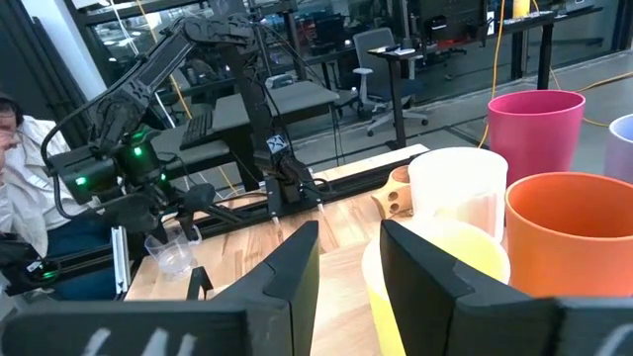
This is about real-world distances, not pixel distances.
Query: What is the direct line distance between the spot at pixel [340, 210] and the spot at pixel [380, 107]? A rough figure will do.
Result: 3.2 m
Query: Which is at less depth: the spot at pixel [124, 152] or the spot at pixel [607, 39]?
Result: the spot at pixel [124, 152]
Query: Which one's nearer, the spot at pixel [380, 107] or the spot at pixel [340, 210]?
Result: the spot at pixel [340, 210]
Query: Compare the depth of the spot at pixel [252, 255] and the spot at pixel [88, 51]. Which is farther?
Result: the spot at pixel [88, 51]
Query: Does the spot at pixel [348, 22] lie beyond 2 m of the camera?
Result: yep
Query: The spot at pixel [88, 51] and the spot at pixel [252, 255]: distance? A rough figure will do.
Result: 3.8 m
